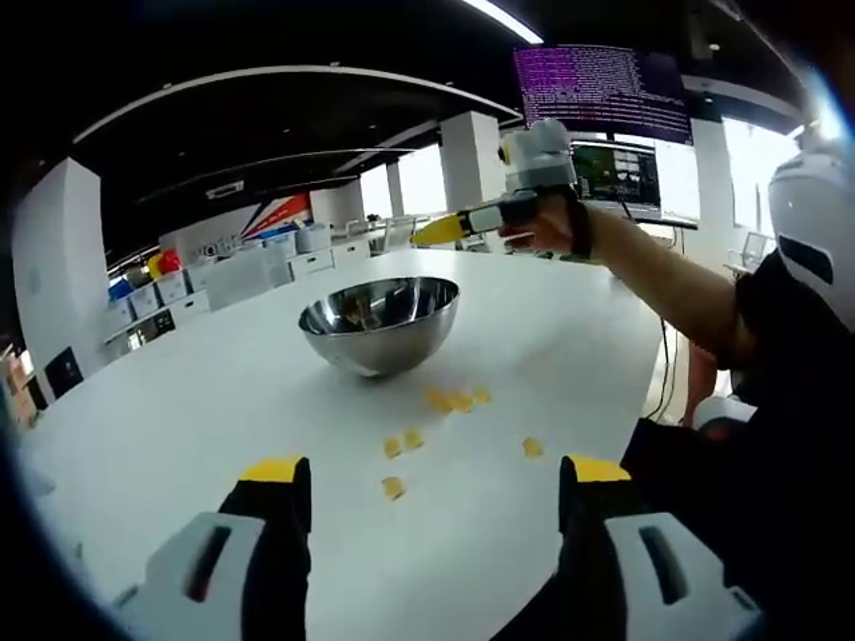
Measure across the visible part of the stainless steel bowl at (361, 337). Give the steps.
True span ≈ 15.5 cm
Edge pixels: (308, 340), (453, 316)
Span in the image = √((453 - 308)² + (340 - 316)²) = 147 px
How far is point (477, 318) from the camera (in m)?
0.490
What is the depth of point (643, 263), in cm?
25.1
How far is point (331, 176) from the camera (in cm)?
565.0
